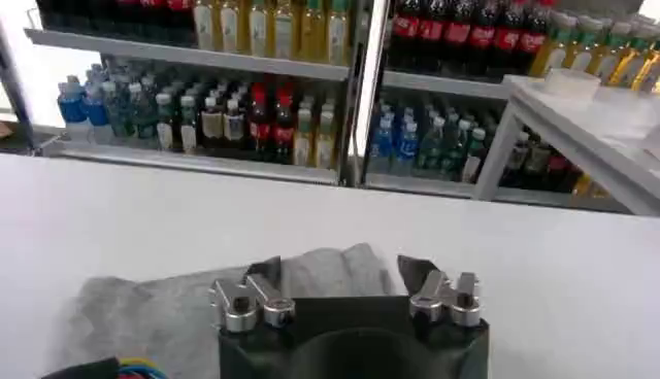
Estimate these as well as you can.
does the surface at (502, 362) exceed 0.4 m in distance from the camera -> nope
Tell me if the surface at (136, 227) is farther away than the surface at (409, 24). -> nope
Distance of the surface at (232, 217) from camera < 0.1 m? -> nope
